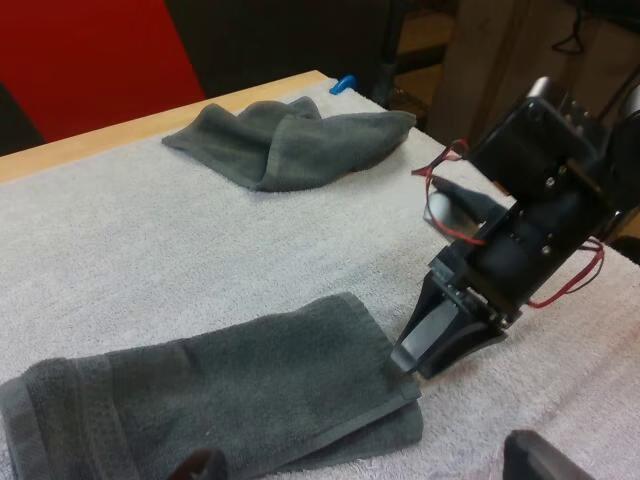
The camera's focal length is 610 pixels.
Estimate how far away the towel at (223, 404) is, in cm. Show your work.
Actual size ≈ 26.6 cm
Edges: (12, 452), (392, 367)
Apparent size = √((392 − 12)² + (452 − 367)²) = 389 px
Depth = focal length × actual size / apparent size = 610 × 26.6 / 389 = 41.7 cm
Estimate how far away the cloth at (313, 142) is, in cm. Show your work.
Actual size ≈ 24.9 cm
Edges: (188, 153), (407, 134)
Apparent size = √((407 − 188)² + (153 − 134)²) = 220 px
Depth = focal length × actual size / apparent size = 610 × 24.9 / 220 = 69.0 cm
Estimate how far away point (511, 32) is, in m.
1.41
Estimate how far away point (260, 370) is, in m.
0.46
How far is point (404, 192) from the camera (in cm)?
67.4
